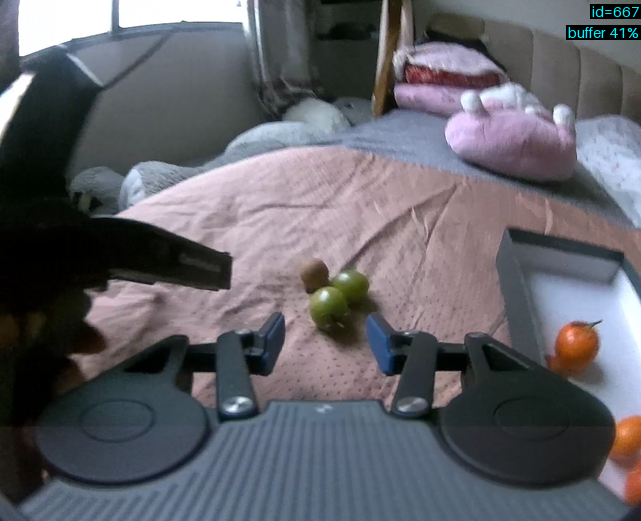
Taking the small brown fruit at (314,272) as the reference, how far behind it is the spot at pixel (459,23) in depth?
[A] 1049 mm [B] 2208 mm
[A]

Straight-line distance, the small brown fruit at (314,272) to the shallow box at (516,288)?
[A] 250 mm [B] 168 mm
[B]

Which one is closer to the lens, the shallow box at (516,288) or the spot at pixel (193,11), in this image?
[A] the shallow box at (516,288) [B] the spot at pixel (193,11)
[A]

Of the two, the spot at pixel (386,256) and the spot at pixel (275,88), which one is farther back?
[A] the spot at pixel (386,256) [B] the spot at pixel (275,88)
[B]

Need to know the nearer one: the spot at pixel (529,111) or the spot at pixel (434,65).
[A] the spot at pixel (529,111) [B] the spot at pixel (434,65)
[A]

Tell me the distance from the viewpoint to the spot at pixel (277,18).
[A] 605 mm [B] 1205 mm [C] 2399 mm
[B]

